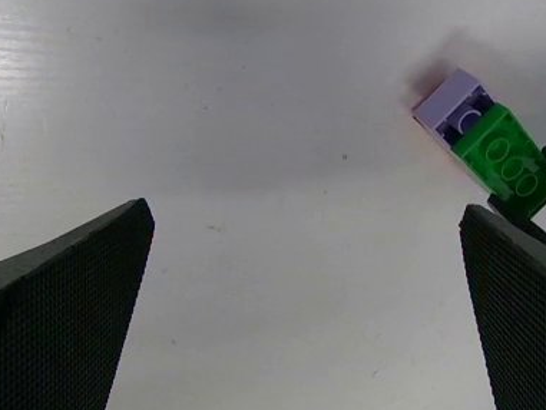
Suppose the lens faces south horizontally: is the purple lego at (453, 108) more to the west or east of the image centre?

west

From the camera's view, which way should the gripper move to get away from the green brick at (497, 151): left or right?

left

